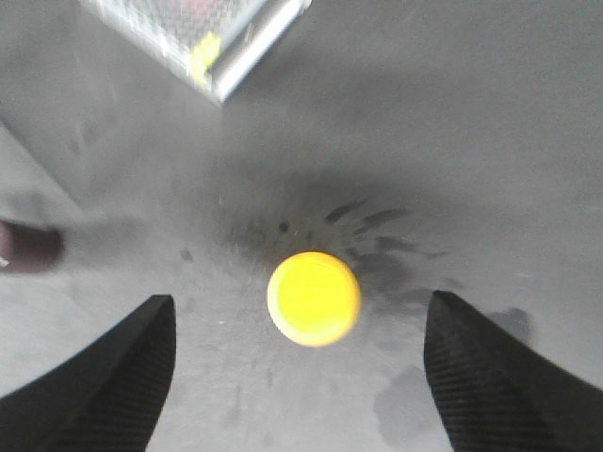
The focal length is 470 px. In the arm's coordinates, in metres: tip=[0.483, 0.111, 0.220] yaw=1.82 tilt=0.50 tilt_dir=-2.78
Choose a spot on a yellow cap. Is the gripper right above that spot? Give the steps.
Yellow cap: at (313, 287)
Where the gripper would land: (308, 305)
Error right in the image ~ 0.002 m
Error up in the image ~ 0.008 m
Image right, in the arm's axes = (cos(yaw), sin(yaw)) = (cos(1.82), sin(1.82)) = (-0.247, 0.969)
Image up, in the arm's axes = (-sin(yaw), cos(yaw)) = (-0.969, -0.247)
Move = error right * image right + error up * image up = 0.002 * (-0.247, 0.969) + 0.008 * (-0.969, -0.247) = (-0.008, 0.000) m
Goal = tip + move = (0.483, 0.111) + (-0.008, 0.000) = (0.475, 0.111) m
Length of the move = sqrt((-0.008)**2 + 0.000**2) = 0.008 m
Lined up (within 0.02 m)? 0.008 < 0.02, so yes
